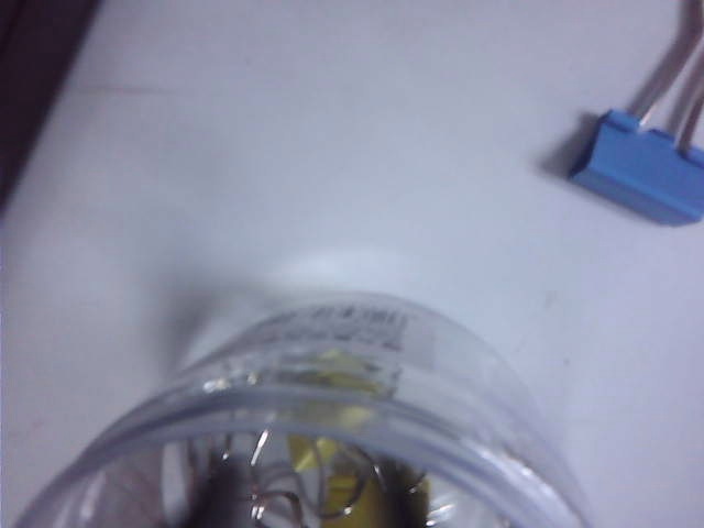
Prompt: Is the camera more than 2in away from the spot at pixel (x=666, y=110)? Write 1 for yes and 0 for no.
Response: 1

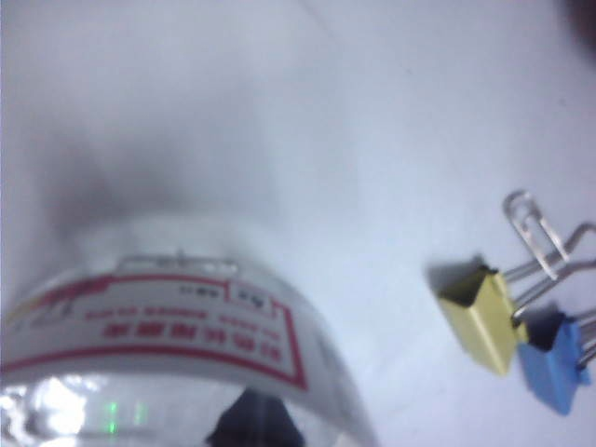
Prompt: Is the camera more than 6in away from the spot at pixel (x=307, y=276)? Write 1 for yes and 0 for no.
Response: 0

